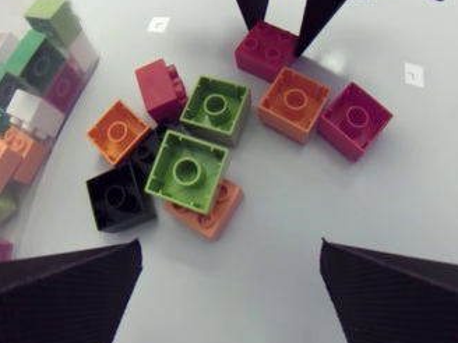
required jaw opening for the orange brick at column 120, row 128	31 mm
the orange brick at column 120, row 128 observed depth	186 mm
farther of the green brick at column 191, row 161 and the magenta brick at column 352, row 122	the magenta brick
